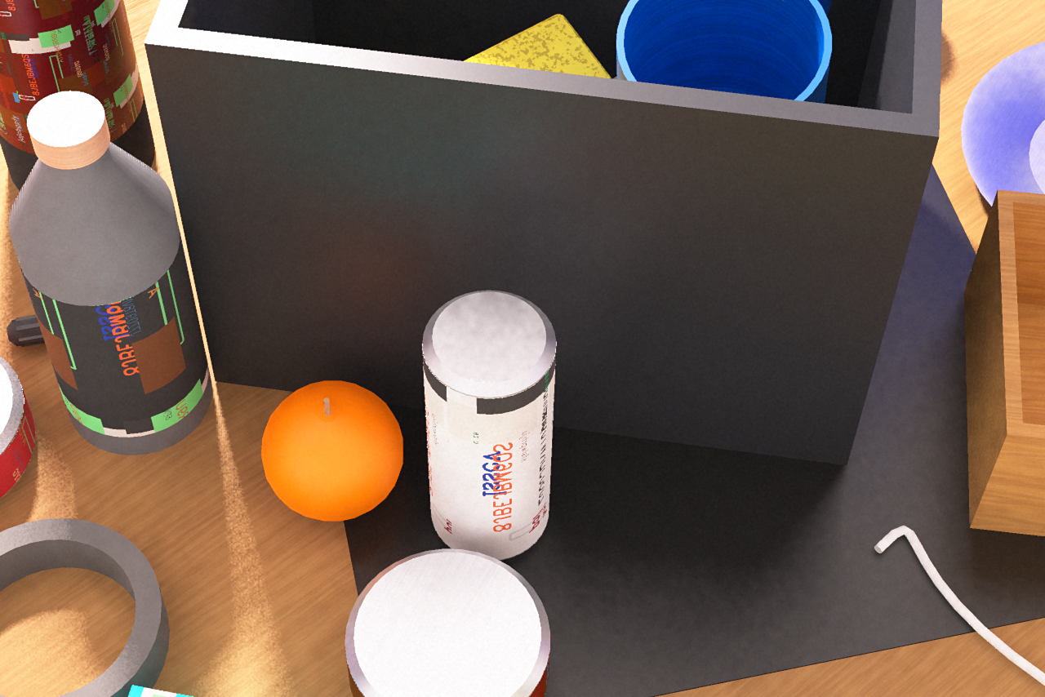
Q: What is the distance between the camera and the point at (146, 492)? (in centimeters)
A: 83.6 centimeters.
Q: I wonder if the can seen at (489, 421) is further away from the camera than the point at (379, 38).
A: Nope.
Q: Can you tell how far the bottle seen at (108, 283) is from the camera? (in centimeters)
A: 74.9 centimeters.
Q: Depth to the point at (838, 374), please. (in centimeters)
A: 79.4 centimeters.
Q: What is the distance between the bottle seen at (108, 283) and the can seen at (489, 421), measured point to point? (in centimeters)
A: 16.8 centimeters.
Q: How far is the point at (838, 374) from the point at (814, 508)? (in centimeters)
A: 7.4 centimeters.
